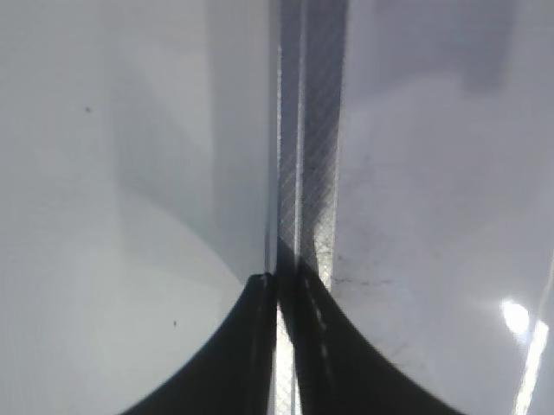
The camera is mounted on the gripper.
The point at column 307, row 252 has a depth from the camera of 5 in.
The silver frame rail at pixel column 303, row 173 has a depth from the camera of 4 in.
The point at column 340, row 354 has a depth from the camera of 3 in.
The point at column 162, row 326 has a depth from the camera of 5 in.
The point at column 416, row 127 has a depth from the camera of 4 in.
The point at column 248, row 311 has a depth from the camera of 4 in.
